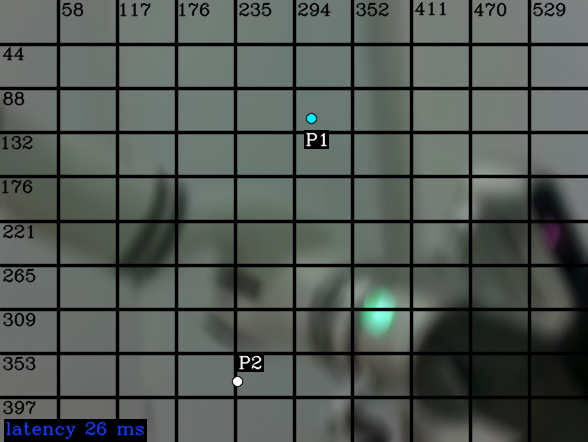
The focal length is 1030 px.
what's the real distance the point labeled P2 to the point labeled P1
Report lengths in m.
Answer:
roughly 0.44 m
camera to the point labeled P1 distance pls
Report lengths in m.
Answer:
roughly 1.63 m
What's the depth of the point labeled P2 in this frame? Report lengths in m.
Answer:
roughly 1.66 m
